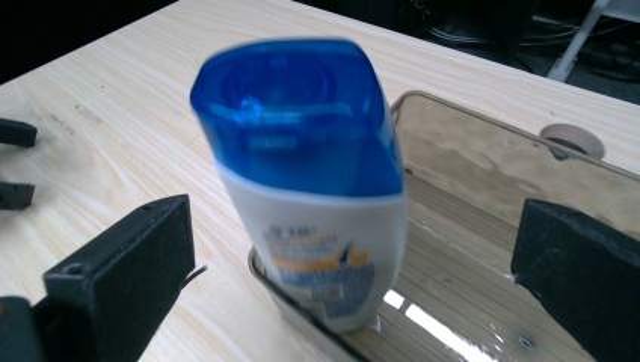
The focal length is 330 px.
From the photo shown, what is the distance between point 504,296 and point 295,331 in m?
0.133

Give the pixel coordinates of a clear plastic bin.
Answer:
[485, 159]

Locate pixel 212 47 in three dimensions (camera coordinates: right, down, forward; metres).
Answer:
(-0.135, -0.167, 0.410)

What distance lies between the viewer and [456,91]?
331mm

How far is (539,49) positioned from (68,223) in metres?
1.840

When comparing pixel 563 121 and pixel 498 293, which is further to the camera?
pixel 563 121

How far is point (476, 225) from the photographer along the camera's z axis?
236 mm

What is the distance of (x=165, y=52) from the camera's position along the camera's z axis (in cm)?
41.1

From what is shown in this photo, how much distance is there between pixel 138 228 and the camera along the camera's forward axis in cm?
6.9

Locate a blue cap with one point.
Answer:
[302, 151]

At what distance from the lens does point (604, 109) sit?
302 millimetres

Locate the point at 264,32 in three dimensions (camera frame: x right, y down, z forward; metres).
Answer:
(-0.071, -0.193, 0.425)

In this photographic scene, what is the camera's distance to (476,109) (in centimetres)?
31.3

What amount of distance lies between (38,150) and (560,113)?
1.640 feet

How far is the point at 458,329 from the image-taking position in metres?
0.196

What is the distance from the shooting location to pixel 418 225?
240 millimetres

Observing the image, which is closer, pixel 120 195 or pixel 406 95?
pixel 406 95

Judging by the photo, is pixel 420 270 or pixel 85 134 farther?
pixel 85 134

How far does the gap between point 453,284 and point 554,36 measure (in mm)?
1780
